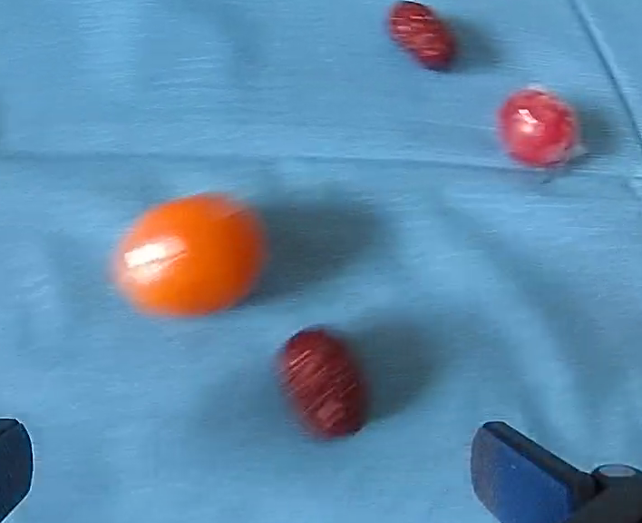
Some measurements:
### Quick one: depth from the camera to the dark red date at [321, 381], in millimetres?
177 millimetres.

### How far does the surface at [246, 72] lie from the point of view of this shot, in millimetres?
242 millimetres.

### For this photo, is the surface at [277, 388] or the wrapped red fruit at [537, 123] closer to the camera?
The surface at [277, 388].

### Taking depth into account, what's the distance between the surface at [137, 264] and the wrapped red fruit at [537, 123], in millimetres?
151 millimetres.

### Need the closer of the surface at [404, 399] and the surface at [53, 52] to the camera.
The surface at [404, 399].

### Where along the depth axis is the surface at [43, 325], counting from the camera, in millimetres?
182 millimetres.

